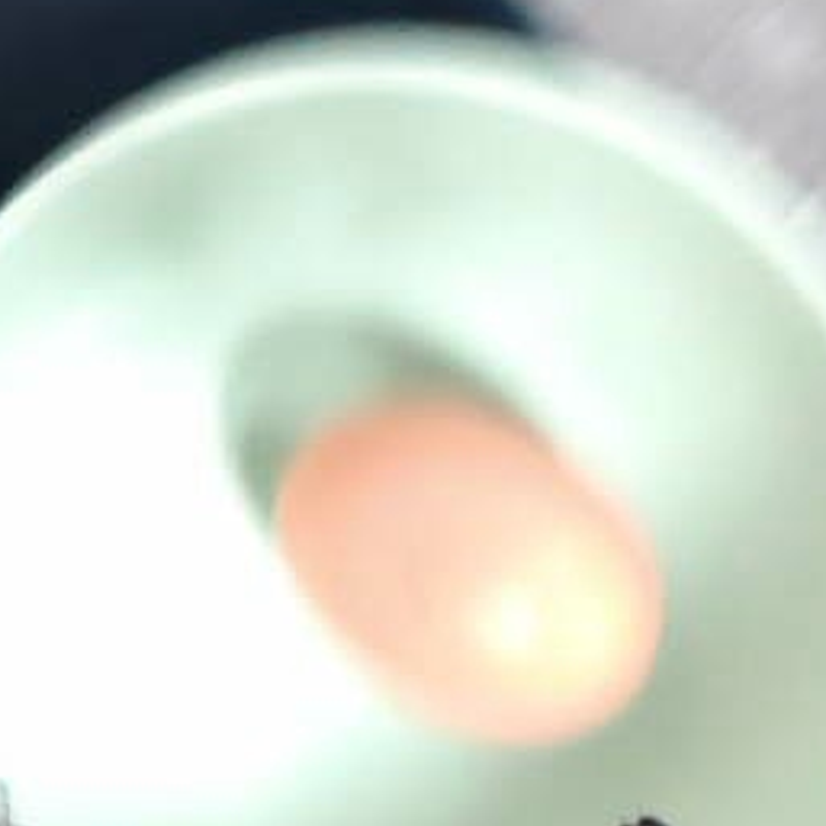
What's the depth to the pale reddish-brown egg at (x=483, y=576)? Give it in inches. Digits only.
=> 8.2
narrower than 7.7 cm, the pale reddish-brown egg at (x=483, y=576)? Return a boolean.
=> True
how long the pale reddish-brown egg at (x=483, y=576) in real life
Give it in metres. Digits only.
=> 0.060
